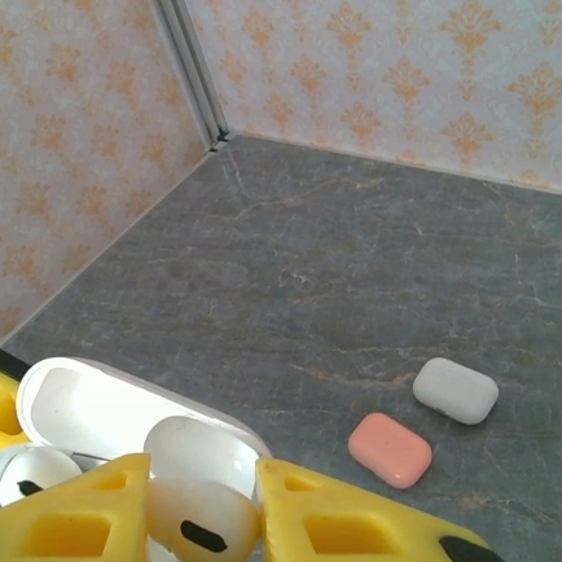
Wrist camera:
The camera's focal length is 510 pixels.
> In the real world, how wide is the pink case? Answer in cm. Roughly is fine.
4
> Which object has the greater depth, the pink case or the white earbud?
pink case
